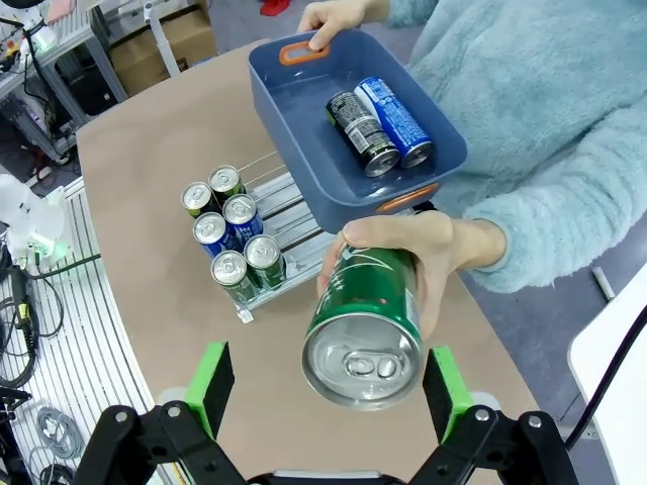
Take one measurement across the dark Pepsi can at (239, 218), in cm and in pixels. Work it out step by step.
Physical span ≈ 4.4 cm
Edge pixels: (231, 225), (255, 208)
Span in the image = √((255 - 231)² + (225 - 208)²) = 29 px
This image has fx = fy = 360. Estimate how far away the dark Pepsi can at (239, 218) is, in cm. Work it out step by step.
Distance from the camera = focal length × physical span / span in the image = 360 × 4.4 / 29 = 54.6 cm
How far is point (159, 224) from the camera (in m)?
0.685
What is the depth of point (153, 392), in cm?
56.7
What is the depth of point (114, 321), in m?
0.745
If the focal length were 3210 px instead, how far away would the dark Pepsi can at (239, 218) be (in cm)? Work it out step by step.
Distance from the camera = focal length × physical span / span in the image = 3210 × 4.4 / 29 = 487.0 cm
